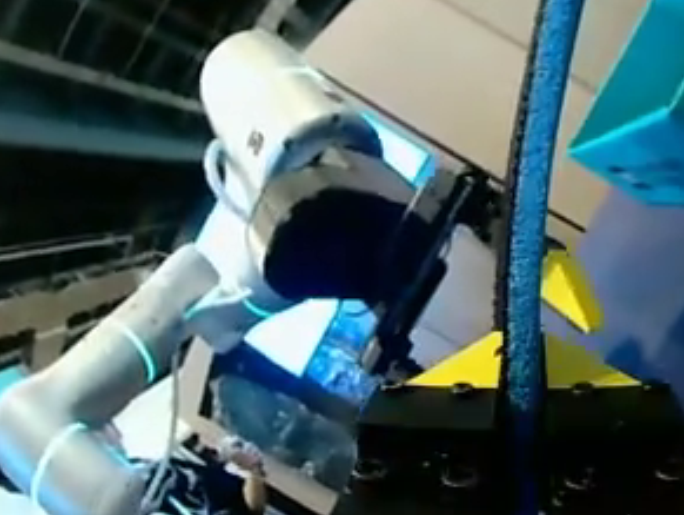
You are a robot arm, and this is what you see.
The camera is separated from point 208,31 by 5.1 m.
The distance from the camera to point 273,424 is 2.6 m.
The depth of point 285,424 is 2.6 m.
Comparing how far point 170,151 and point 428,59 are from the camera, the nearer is point 428,59.
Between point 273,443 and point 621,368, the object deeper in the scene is point 273,443.
